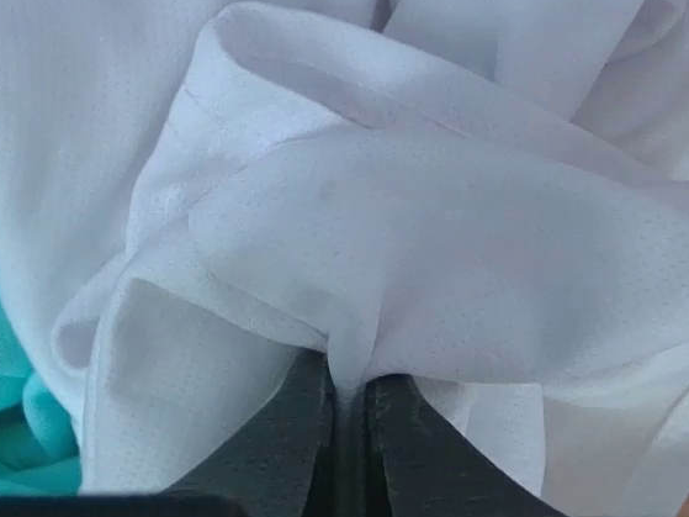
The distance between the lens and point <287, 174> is 120 millimetres.
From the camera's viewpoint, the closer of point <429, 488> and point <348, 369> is point <429, 488>.
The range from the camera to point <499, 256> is 123 millimetres.
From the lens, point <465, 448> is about 91 millimetres away.
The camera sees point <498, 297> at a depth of 123 millimetres.
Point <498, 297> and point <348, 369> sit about 26 millimetres from each other.
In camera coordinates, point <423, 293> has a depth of 121 millimetres.
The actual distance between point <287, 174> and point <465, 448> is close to 50 millimetres.
